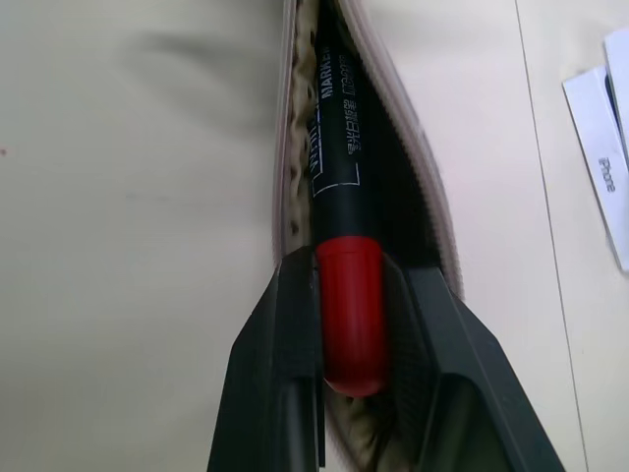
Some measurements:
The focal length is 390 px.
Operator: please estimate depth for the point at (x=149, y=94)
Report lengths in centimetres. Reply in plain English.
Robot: In camera coordinates, the point at (x=149, y=94) has a depth of 14.3cm.
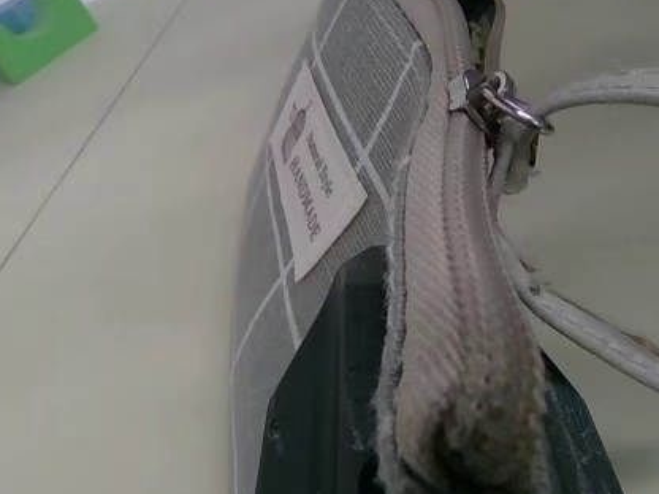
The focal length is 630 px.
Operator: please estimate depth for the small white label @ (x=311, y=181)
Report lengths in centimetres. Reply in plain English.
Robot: In camera coordinates, the small white label @ (x=311, y=181) has a depth of 14.0cm.
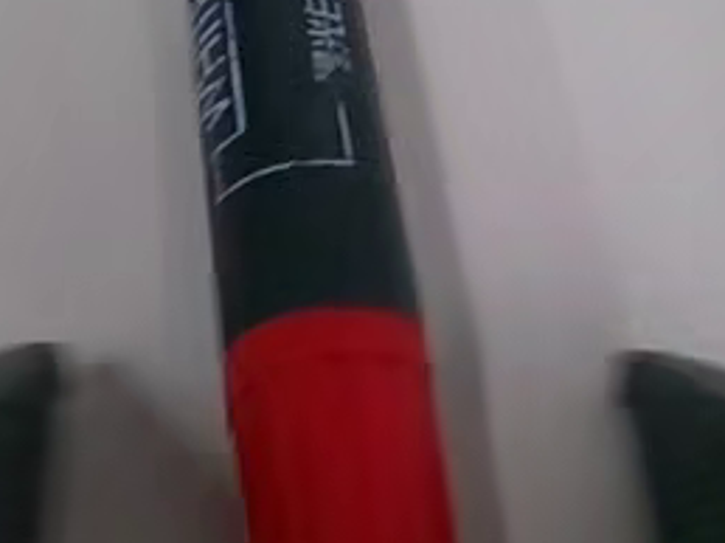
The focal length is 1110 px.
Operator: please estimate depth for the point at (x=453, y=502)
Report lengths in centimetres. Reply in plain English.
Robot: In camera coordinates, the point at (x=453, y=502) has a depth of 9.7cm.
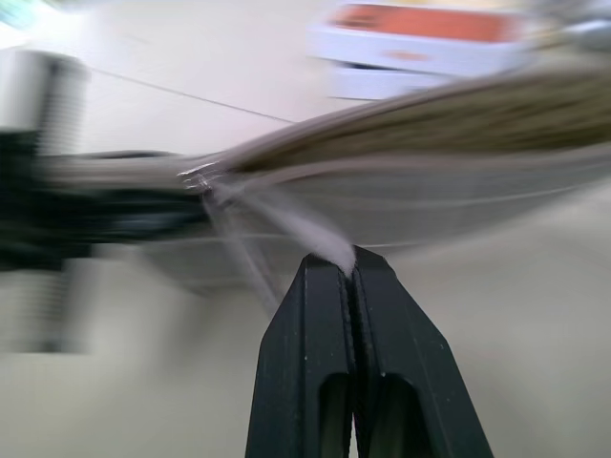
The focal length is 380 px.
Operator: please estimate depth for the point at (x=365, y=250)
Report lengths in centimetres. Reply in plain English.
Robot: In camera coordinates, the point at (x=365, y=250) has a depth of 8.2cm.
